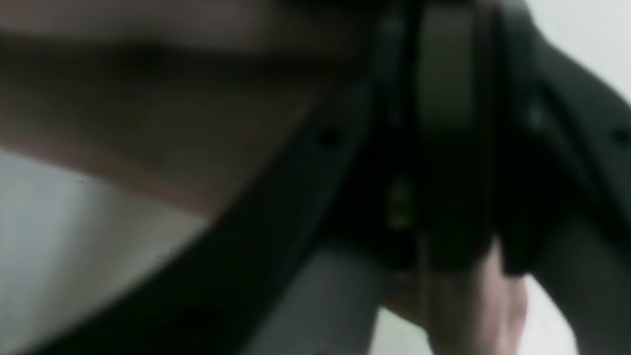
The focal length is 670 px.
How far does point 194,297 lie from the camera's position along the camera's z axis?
0.221ft

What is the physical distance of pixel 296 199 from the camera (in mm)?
78

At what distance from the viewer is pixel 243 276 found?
69 millimetres

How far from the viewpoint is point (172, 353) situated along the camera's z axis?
62mm

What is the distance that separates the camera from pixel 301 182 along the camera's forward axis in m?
0.080

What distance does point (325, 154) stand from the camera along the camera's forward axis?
0.084 meters
